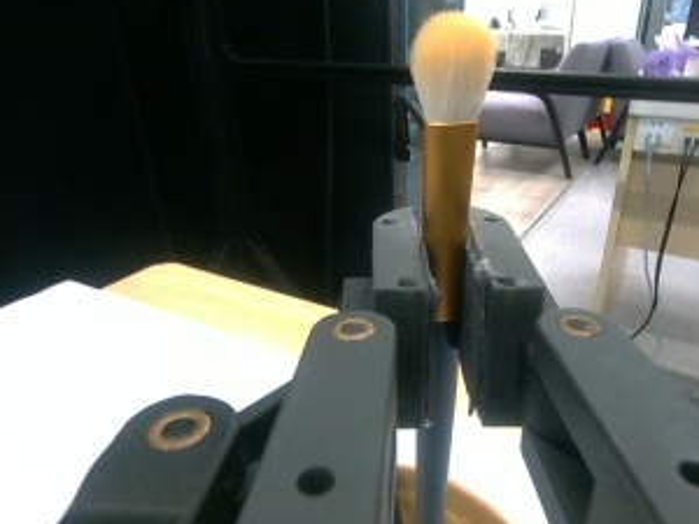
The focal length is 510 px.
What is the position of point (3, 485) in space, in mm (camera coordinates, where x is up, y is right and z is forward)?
(-123, -188, 294)

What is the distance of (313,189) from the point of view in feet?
4.45

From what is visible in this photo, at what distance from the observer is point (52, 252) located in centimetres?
116.7

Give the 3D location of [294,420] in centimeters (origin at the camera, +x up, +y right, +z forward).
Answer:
(-1.8, -0.6, 5.8)

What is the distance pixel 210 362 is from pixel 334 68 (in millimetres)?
911

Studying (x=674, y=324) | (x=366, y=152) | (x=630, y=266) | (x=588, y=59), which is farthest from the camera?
(x=588, y=59)

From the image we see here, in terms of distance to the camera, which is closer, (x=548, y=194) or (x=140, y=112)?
(x=140, y=112)

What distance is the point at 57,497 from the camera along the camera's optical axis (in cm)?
28.5

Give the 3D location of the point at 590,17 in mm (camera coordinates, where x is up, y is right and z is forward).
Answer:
(2113, 2078, 4178)

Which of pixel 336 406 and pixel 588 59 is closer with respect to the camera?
pixel 336 406

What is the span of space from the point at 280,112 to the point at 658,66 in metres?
1.03

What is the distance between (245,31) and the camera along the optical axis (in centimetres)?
128.8

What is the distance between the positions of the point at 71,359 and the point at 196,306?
0.390ft

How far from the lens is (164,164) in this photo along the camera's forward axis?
1.34 metres

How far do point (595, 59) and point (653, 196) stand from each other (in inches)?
75.11

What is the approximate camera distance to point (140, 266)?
136.1 centimetres

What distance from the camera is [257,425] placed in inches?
2.70

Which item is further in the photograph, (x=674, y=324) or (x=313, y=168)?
(x=674, y=324)

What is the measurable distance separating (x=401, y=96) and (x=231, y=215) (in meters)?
0.57

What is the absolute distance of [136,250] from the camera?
133.9 centimetres

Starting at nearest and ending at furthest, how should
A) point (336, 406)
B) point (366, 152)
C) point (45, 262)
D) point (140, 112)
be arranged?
point (336, 406), point (45, 262), point (140, 112), point (366, 152)

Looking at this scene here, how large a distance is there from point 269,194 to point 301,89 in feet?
1.04

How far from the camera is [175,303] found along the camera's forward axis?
0.50m
